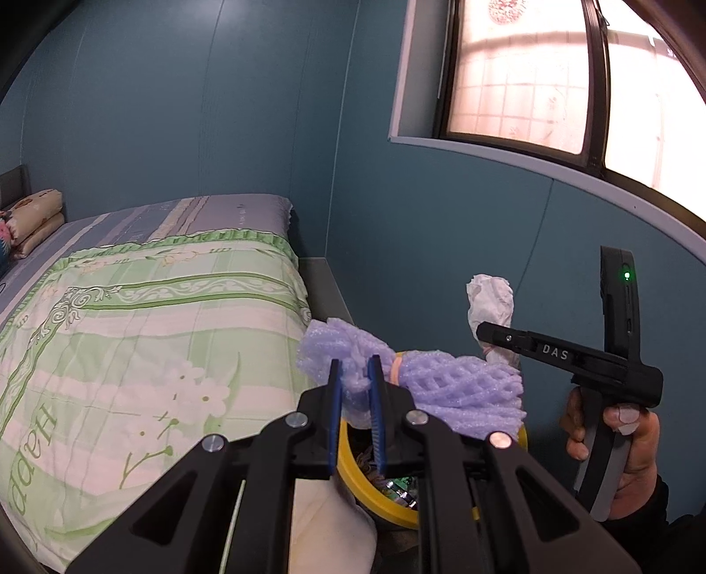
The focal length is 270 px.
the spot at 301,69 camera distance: 116 centimetres
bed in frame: true
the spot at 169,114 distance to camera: 106 centimetres
